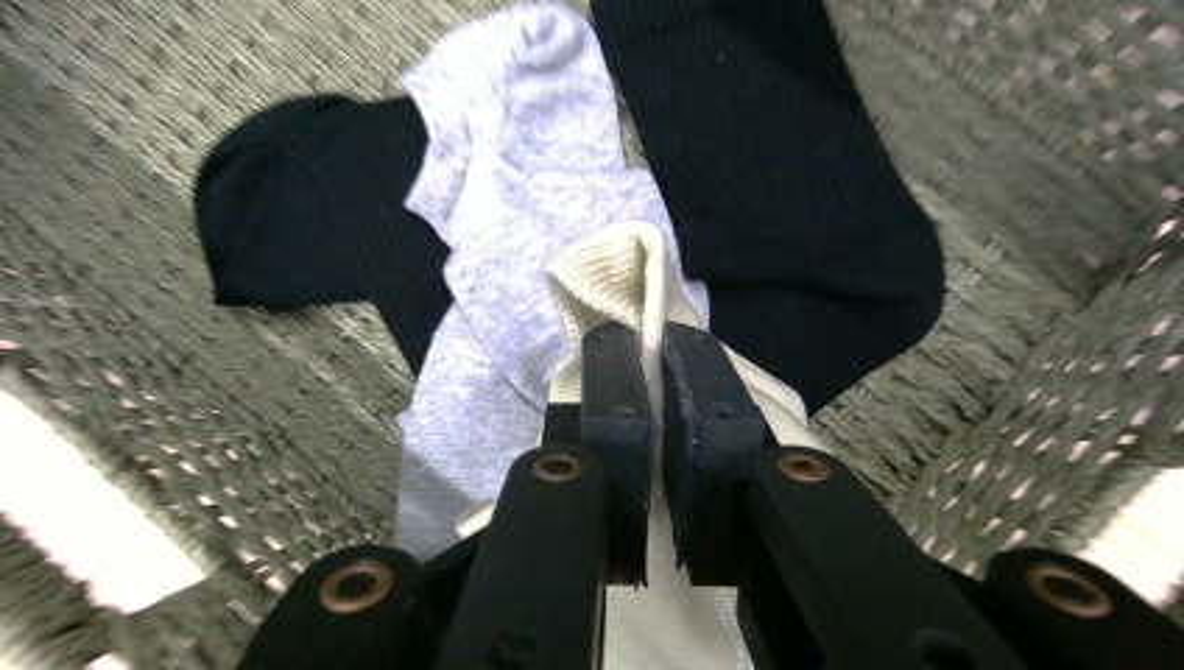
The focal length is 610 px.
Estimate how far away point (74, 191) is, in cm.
23.3
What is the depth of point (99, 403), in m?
0.18
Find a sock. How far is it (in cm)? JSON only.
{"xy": [808, 238], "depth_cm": 19.7}
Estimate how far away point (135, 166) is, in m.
0.23
